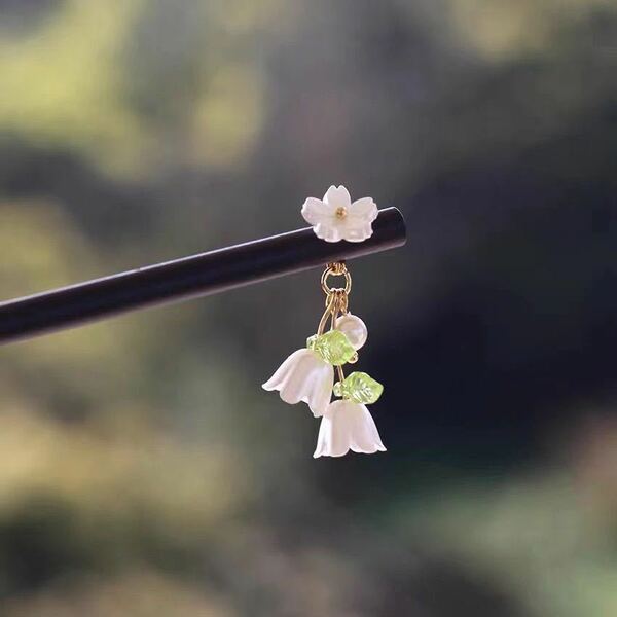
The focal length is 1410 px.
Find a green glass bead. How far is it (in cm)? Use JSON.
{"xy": [359, 389], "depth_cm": 25.3}
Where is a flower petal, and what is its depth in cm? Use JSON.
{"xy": [348, 431], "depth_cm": 25.2}
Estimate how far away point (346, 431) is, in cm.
25.2
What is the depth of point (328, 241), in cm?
23.2
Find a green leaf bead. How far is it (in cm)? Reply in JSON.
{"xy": [332, 347], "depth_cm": 24.7}
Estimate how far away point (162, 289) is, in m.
0.223
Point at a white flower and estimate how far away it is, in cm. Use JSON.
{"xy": [340, 216], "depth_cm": 23.6}
